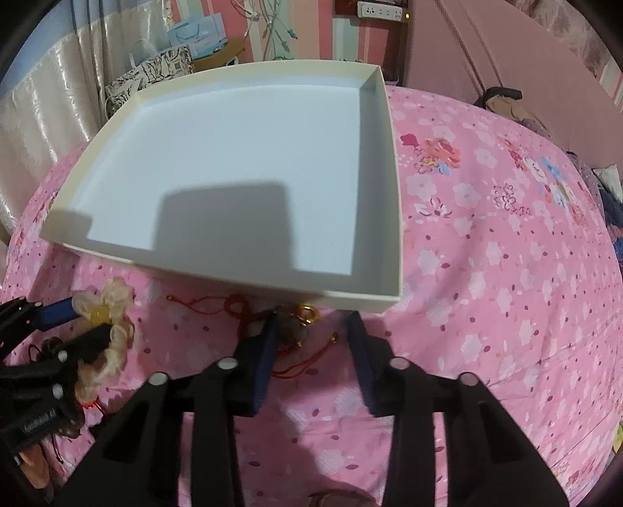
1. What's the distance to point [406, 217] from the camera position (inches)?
It's roughly 5.8 in from the lens.
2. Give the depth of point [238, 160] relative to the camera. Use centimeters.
Roughly 17.4 cm.
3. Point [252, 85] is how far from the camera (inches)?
I'd estimate 8.6 in.
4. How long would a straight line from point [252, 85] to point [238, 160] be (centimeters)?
They're about 12.9 cm apart.
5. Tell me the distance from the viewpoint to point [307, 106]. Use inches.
Roughly 7.9 in.
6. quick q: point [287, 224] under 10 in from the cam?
Yes
